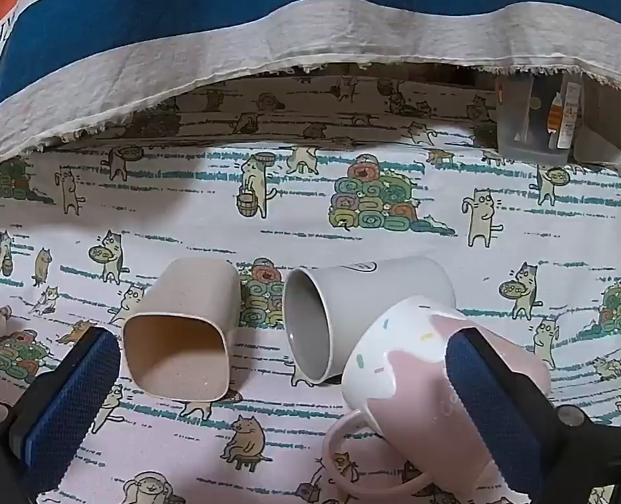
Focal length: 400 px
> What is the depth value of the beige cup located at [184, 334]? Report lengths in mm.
It's about 297 mm away.
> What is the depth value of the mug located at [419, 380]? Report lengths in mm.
It's about 177 mm away.
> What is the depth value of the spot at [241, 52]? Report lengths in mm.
It's about 272 mm away.
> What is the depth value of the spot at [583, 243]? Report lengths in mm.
It's about 317 mm away.
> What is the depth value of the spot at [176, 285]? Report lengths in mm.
It's about 262 mm away.
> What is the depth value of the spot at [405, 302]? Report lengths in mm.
It's about 212 mm away.
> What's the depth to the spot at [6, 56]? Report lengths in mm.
Somewhere near 208 mm.
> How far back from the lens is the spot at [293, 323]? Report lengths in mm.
I'd estimate 310 mm.
